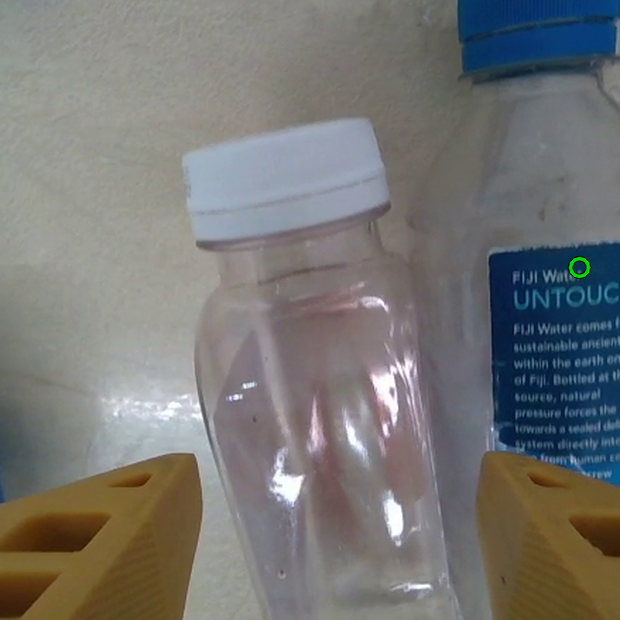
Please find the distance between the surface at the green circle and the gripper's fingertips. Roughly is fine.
Around 54 millimeters, I'd say.
